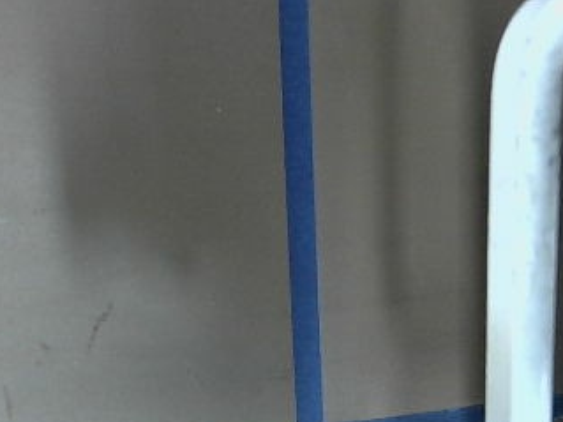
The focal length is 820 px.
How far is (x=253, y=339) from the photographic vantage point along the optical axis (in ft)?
0.951

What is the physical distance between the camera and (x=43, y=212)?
0.889ft

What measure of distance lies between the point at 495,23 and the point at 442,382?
13.4 cm

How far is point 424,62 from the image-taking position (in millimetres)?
286

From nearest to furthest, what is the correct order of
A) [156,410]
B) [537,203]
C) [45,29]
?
[537,203], [45,29], [156,410]

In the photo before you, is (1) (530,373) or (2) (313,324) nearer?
(1) (530,373)

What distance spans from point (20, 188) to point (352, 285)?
4.61 inches

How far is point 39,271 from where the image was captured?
274 millimetres

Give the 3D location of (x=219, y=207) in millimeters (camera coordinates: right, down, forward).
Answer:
(-21, -1, 281)

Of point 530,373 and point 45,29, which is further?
point 45,29

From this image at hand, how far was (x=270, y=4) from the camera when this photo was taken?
27.4cm

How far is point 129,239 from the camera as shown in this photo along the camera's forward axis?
27.7cm

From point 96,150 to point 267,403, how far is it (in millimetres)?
107

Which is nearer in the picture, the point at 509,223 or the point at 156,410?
the point at 509,223

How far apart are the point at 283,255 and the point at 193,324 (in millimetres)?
39

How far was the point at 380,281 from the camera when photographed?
0.296 meters

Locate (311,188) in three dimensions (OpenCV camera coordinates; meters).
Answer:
(0.011, -0.008, 0.286)

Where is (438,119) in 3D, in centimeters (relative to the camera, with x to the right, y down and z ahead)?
(5.6, -3.3, 29.0)

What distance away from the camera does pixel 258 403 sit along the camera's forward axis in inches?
11.58

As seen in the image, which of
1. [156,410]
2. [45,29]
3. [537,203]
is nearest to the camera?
[537,203]

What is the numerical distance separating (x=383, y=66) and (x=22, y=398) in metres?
0.166

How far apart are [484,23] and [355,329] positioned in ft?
0.390

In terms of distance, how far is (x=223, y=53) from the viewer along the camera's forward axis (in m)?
0.273
